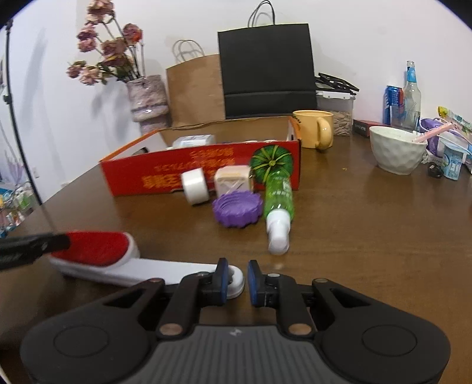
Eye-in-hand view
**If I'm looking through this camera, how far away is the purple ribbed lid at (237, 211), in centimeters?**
Approximately 23.3 cm.

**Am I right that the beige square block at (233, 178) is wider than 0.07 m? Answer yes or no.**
No.

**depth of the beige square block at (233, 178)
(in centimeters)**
I'd say 26.5 cm.

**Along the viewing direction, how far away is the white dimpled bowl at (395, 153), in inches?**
About 11.2 in from the camera.

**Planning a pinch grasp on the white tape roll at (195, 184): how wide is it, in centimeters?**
About 3.0 cm.

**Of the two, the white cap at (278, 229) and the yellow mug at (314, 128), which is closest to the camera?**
The white cap, it seems.

